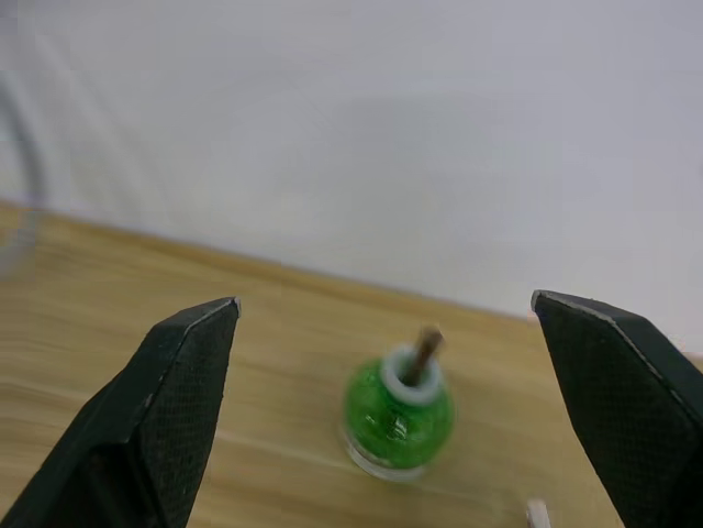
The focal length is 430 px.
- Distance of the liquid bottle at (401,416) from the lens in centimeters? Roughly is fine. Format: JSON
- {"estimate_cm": 14}
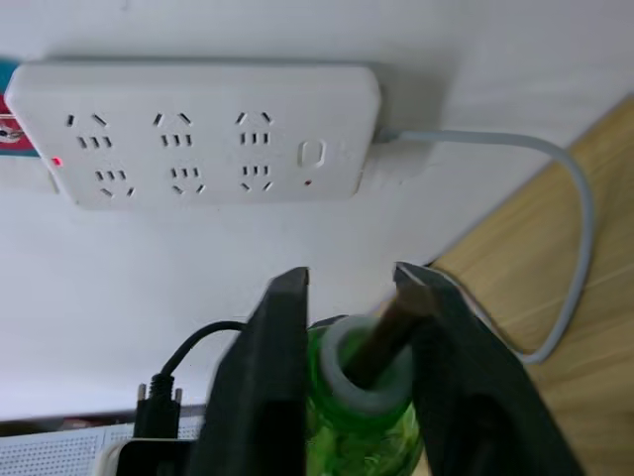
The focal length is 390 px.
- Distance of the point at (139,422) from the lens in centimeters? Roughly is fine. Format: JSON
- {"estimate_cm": 18}
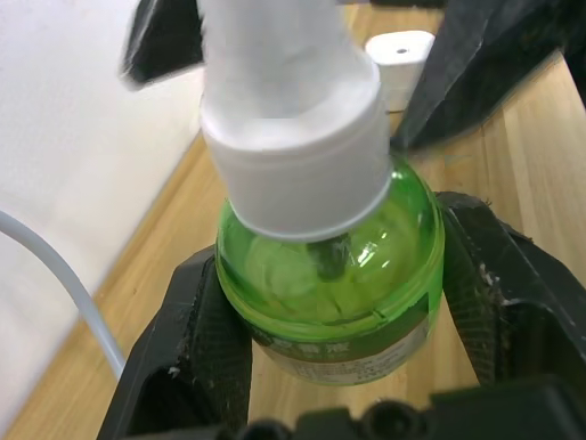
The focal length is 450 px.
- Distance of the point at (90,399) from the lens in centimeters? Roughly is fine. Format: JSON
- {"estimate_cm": 19}
